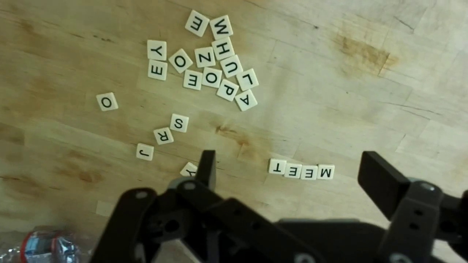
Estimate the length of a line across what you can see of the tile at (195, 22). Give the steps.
True size ≈ 1.9 cm
Edges: (188, 19), (206, 28)
Apparent size = √((206 - 188)² + (28 - 19)²) = 20 px
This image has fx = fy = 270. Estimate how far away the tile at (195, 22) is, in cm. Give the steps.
Distance = focal length · true size / apparent size = 270 · 1.9 / 20 = 25.6 cm
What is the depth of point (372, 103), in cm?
28.3
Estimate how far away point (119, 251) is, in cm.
8.0
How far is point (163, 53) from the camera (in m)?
0.268
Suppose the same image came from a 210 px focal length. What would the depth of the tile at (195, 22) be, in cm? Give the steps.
Distance = focal length · true size / apparent size = 210 · 1.9 / 20 = 19.9 cm
